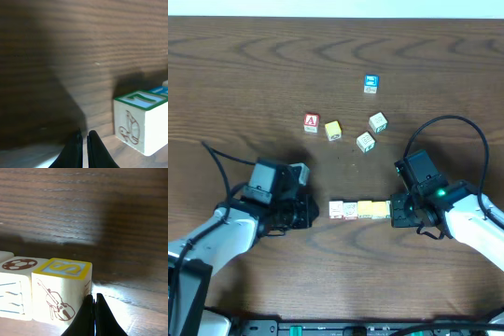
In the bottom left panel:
<question>Compute the displacement from the fingertips to the soccer-ball block @ (9, 290) in the end-effector frame. (Unit: m) Round it.</question>
<answer>0.05 meters left, 0.01 meters up, 0.00 meters back</answer>
